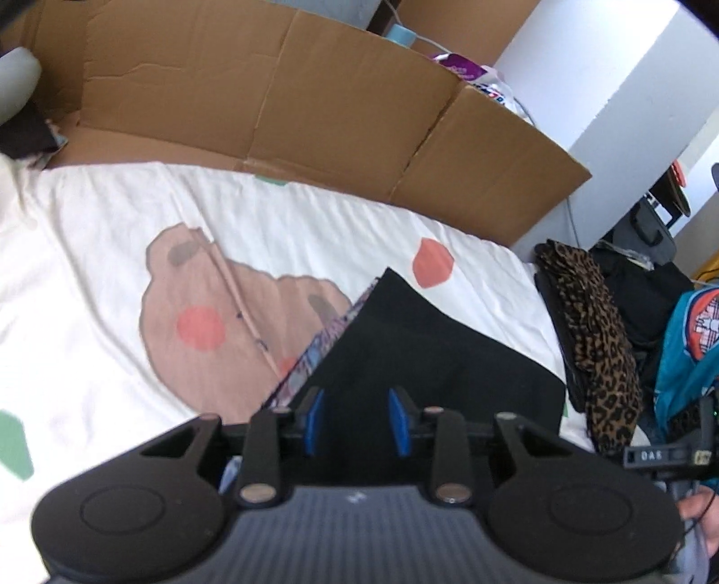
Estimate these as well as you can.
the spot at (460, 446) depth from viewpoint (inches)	3
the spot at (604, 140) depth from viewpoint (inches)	14
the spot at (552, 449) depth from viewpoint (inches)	3
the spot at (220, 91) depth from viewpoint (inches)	13
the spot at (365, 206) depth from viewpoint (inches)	16
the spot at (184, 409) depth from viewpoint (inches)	8
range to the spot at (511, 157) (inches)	15
